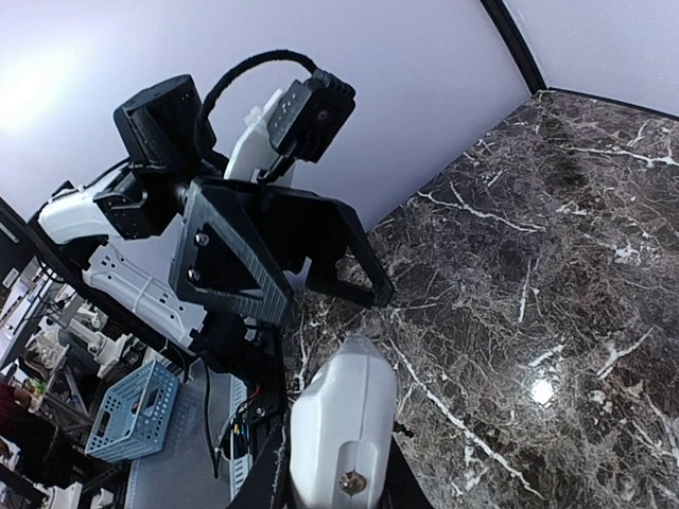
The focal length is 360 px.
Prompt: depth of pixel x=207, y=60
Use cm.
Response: Approx. 52.9 centimeters.

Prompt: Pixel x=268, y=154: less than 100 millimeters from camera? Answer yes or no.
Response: No.

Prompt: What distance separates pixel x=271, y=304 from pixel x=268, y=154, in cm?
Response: Approx. 10.6 centimeters.

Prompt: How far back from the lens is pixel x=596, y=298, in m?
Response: Approx. 0.297 meters.

